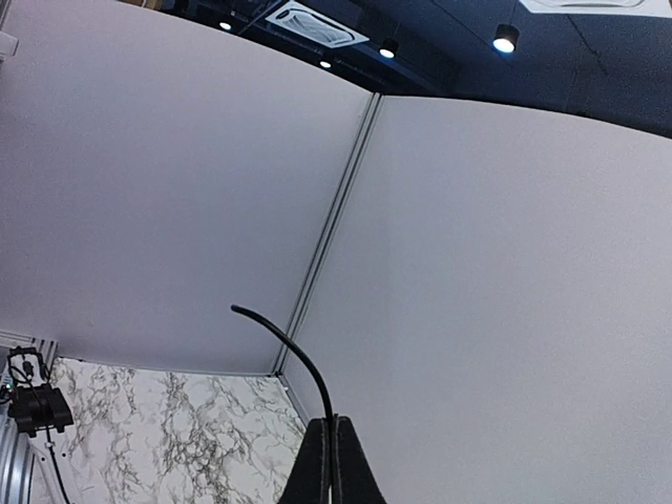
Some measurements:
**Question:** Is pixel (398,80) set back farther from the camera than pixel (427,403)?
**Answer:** yes

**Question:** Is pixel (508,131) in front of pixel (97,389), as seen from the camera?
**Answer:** yes

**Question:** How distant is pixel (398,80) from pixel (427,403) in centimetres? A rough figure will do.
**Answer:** Just about 489 cm.

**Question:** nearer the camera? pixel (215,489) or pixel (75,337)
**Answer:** Should be pixel (215,489).

